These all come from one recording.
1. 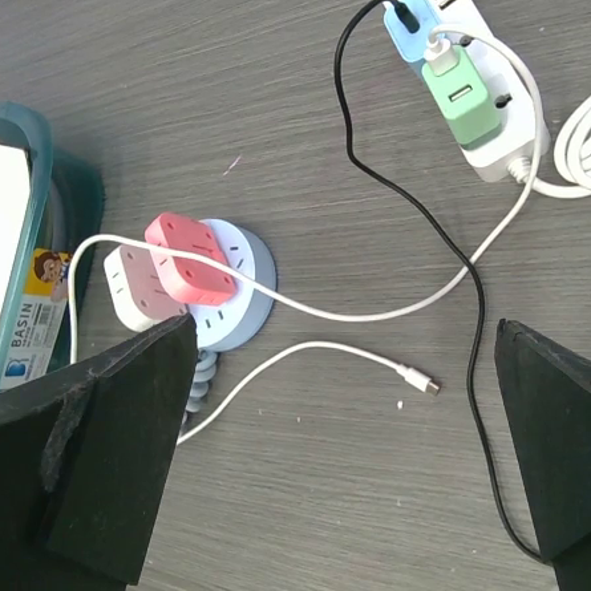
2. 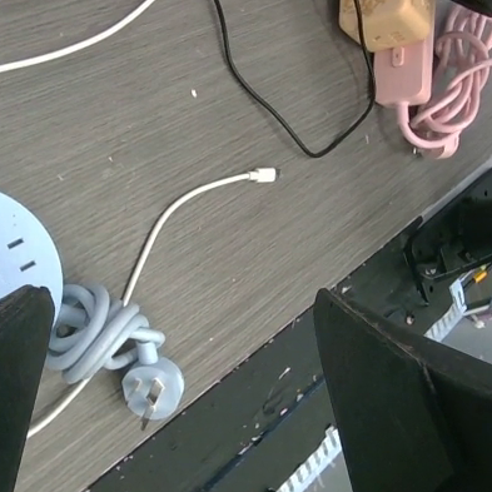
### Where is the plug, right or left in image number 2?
left

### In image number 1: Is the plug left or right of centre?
right

